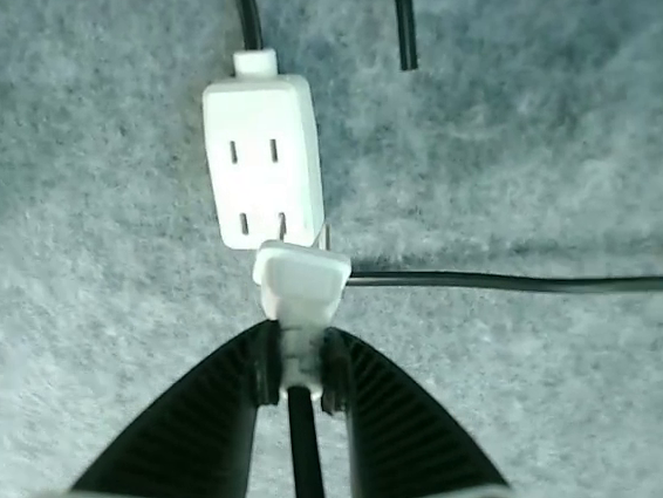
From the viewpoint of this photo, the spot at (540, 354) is 18.4 centimeters away.
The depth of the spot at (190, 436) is 9.1 centimeters.
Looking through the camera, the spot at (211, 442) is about 9.1 centimeters away.
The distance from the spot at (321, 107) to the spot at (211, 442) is 10.2 centimeters.
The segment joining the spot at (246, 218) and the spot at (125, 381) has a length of 10.7 centimeters.
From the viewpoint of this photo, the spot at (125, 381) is 21.9 centimeters away.
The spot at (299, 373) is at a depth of 12.1 centimeters.
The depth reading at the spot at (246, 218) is 15.6 centimeters.
